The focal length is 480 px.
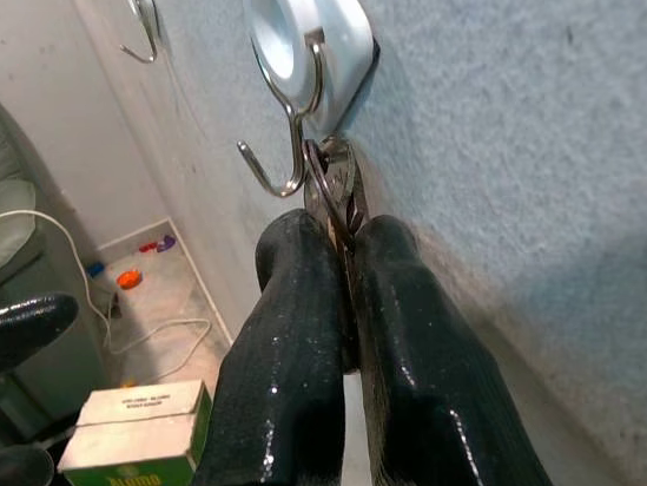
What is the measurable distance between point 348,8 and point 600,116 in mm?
51

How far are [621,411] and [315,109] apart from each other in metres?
0.086

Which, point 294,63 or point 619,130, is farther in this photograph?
point 294,63

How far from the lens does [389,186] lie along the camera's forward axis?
0.115 metres

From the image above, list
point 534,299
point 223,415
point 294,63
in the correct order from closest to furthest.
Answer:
point 223,415
point 534,299
point 294,63

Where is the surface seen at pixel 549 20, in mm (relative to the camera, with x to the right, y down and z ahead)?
(29, -29, 61)

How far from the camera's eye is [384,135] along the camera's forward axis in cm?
10.8

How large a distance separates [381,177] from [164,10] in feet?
0.820

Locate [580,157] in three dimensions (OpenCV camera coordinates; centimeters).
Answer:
(3.5, -1.2, 6.5)

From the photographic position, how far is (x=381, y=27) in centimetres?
9.2

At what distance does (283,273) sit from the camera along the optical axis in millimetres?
78

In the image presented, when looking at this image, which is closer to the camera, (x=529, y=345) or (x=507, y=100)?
(x=507, y=100)

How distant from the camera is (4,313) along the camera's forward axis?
200 mm

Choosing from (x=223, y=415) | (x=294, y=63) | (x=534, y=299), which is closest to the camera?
(x=223, y=415)

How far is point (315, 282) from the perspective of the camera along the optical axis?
0.245ft

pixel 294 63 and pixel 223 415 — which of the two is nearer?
pixel 223 415

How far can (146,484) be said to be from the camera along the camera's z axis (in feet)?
2.964

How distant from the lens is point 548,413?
0.095m

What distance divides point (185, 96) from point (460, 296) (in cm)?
31.1

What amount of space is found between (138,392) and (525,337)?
98.9 cm

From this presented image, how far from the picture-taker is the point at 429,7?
7.8 centimetres

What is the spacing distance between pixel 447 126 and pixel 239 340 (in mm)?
53

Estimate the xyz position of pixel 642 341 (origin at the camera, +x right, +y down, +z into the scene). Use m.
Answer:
(0.045, 0.014, 0.068)
